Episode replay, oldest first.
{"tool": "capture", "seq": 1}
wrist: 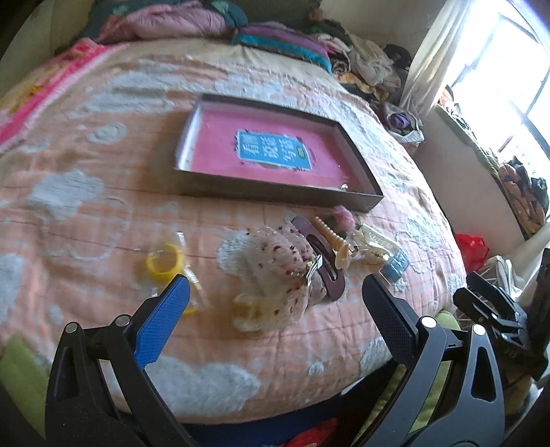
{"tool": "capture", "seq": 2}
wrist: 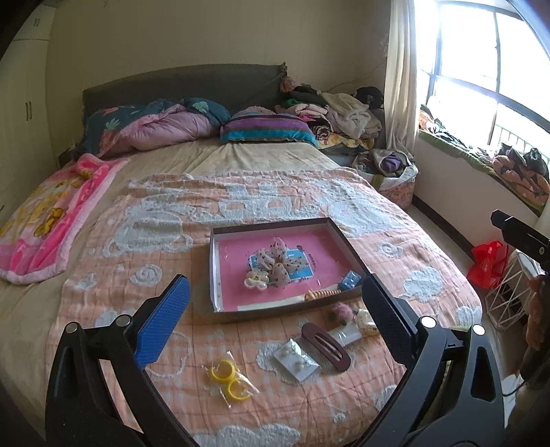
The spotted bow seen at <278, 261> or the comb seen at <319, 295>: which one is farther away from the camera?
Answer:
the spotted bow
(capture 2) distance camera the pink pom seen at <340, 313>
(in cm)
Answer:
about 32.5 centimeters
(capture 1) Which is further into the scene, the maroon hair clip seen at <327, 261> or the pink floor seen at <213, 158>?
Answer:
the pink floor
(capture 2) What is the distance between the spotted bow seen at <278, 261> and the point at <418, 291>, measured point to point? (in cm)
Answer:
about 34.0 centimeters
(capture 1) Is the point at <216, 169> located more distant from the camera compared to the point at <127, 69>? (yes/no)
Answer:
no
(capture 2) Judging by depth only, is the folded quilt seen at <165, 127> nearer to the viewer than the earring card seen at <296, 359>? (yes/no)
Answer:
no
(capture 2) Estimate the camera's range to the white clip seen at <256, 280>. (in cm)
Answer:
about 38.2 centimeters
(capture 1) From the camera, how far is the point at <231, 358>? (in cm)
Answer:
about 16.4 centimeters
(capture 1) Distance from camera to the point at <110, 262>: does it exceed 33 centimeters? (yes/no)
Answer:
no
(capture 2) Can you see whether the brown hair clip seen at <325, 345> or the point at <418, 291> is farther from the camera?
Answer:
the point at <418, 291>
